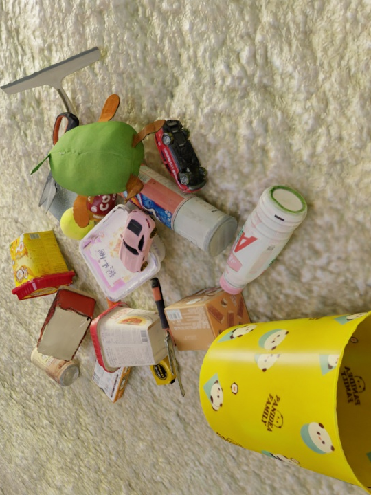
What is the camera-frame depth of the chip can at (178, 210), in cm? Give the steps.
Opposite edges: (139, 175), (236, 234)
Real span across the view ≈ 18.5 cm
Span in the image = sqrt((236 - 139)^2 + (234 - 175)^2) = 114 px
Focal length ≈ 630 px
Distance from the camera = focal length * real span / span in the image = 630 * 18.5 / 114 = 102.2 cm
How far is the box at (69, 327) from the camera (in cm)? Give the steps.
Opposite edges: (80, 291), (53, 357)
Real span across the view ≈ 14.8 cm
Span in the image = sqrt((80 - 53)^2 + (357 - 291)^2) = 71 px
Distance from the camera = focal length * real span / span in the image = 630 * 14.8 / 71 = 131.3 cm
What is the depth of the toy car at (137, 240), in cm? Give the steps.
Opposite edges: (145, 211), (128, 270)
Real span across the view ≈ 10.3 cm
Span in the image = sqrt((145 - 128)^2 + (270 - 211)^2) = 61 px
Distance from the camera = focal length * real span / span in the image = 630 * 10.3 / 61 = 106.4 cm
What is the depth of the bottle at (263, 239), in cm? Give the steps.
Opposite edges: (293, 188), (230, 294)
Real span across the view ≈ 18.3 cm
Span in the image = sqrt((293 - 230)^2 + (294 - 188)^2) = 123 px
Distance from the camera = focal length * real span / span in the image = 630 * 18.3 / 123 = 93.7 cm
